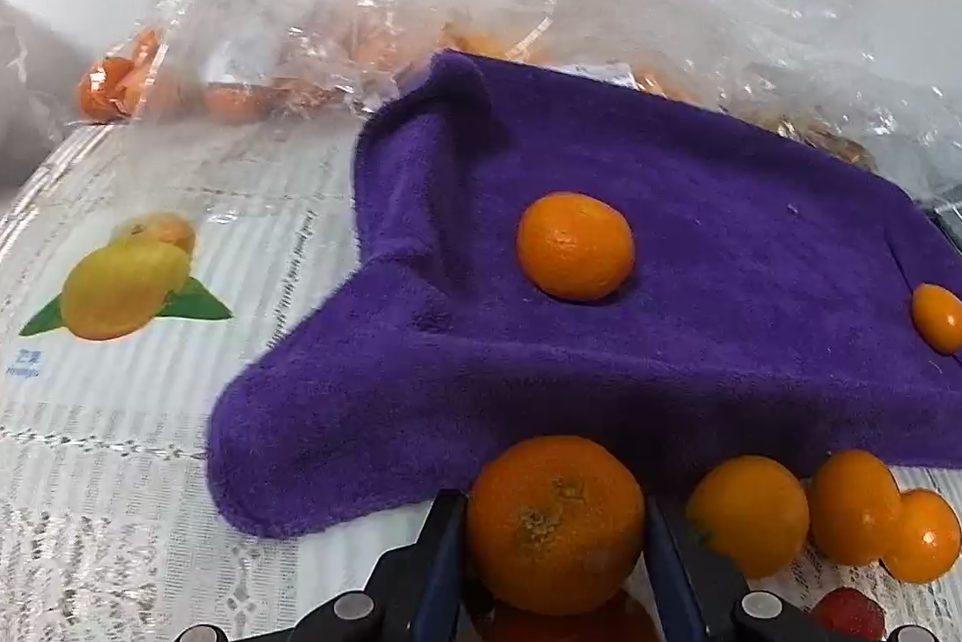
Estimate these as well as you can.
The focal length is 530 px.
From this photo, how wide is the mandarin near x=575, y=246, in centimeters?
4.0 centimeters
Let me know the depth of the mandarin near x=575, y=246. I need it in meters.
0.167 meters
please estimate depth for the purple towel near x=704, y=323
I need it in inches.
7.7 inches
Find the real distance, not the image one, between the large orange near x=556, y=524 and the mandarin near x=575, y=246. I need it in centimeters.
9.5 centimeters
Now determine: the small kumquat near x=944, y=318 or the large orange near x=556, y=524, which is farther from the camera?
the small kumquat
